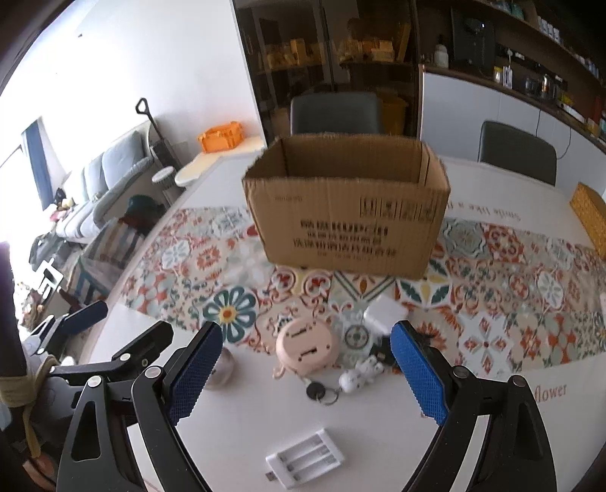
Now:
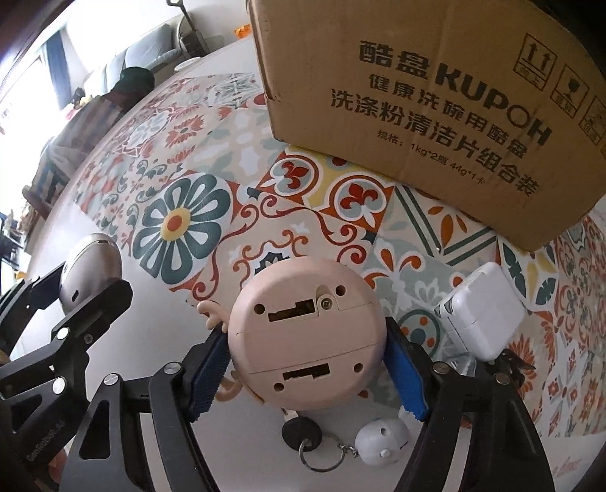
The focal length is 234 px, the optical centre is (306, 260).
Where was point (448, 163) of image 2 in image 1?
[351, 257]
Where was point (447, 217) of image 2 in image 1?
[363, 279]
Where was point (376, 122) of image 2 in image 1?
[315, 249]
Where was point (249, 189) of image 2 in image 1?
[263, 291]
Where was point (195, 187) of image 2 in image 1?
[232, 294]
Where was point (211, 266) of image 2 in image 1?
[255, 330]
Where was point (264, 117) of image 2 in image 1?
[257, 246]
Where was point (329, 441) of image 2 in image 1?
[329, 392]
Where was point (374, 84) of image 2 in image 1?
[309, 235]
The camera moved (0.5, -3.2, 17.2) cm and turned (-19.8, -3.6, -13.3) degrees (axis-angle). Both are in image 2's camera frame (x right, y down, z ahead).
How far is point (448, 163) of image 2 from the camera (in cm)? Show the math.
Match in image 1: (351, 257)
Lens distortion: too large to triangulate
Depth ~ 11.2 cm
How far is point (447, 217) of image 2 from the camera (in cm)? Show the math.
Match in image 1: (363, 279)
Lens distortion: too large to triangulate
Depth ~ 14.2 cm
